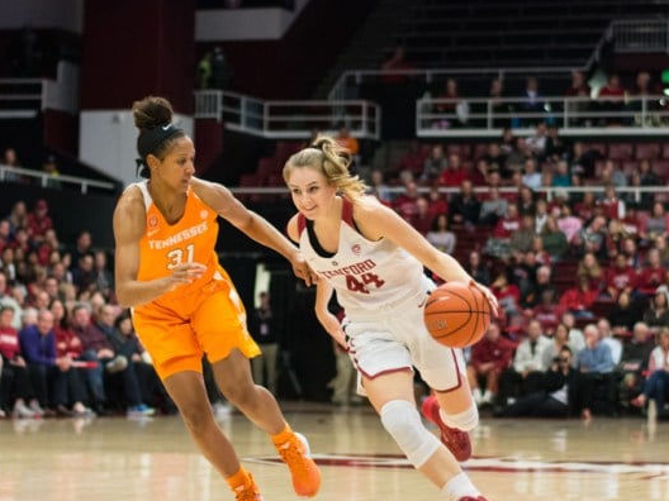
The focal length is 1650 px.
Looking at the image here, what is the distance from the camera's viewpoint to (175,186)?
7.17m

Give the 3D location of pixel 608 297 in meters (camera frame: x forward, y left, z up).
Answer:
(20.99, -3.49, -0.60)

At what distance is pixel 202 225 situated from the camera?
7293 mm

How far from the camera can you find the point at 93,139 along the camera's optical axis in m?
26.6

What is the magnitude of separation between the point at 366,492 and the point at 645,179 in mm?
15671

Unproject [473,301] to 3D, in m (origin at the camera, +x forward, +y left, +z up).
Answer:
(6.64, -0.56, -0.21)

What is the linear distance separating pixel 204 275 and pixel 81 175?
19.1 meters

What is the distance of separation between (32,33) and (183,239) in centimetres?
2129

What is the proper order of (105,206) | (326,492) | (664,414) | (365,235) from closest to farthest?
(365,235)
(326,492)
(664,414)
(105,206)

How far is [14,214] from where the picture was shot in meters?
21.2

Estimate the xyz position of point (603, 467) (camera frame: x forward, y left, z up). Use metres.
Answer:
(11.09, -1.81, -1.46)

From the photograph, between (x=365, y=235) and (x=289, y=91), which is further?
(x=289, y=91)

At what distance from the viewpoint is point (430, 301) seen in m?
6.76

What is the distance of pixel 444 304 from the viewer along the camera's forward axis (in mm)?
6680

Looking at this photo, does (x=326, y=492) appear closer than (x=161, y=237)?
No

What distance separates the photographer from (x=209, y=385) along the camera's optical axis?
2110 cm

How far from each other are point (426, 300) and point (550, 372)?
12.8 m

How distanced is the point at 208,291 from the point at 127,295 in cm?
52

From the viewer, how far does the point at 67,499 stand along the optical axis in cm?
846

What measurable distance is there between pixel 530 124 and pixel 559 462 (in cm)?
1595

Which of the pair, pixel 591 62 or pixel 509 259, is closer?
pixel 509 259

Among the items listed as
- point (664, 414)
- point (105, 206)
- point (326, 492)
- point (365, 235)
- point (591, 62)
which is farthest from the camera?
point (591, 62)

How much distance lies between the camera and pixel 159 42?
2647 cm
